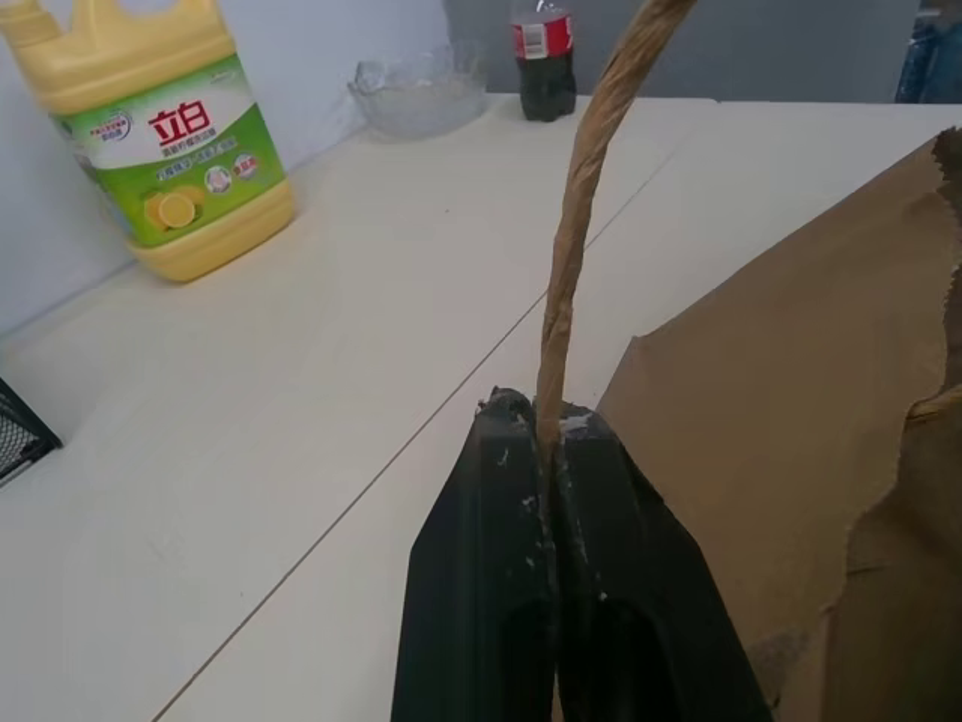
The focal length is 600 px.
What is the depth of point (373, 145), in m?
0.669
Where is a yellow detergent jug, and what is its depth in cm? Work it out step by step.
Location: (148, 98)
Endpoints: (73, 151), (239, 66)
Apparent span = sqrt((239 - 73)^2 + (151 - 66)^2) = 186 px
Real span ≈ 13.7 cm
Distance = focal length * real span / apparent span = 600 * 13.7 / 186 = 44.2 cm
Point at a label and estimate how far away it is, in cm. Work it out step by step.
Location: (175, 154)
Endpoints: (97, 185), (262, 118)
Apparent span = sqrt((262 - 97)^2 + (185 - 118)^2) = 178 px
Real span ≈ 13.7 cm
Distance = focal length * real span / apparent span = 600 * 13.7 / 178 = 46.2 cm
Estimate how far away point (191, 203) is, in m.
0.465
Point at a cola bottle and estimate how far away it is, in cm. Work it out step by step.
Location: (543, 44)
Endpoints: (517, 62), (571, 57)
Apparent span = sqrt((571 - 517)^2 + (62 - 57)^2) = 54 px
Real span ≈ 5.4 cm
Distance = focal length * real span / apparent span = 600 * 5.4 / 54 = 60.0 cm
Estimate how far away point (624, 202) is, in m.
0.458
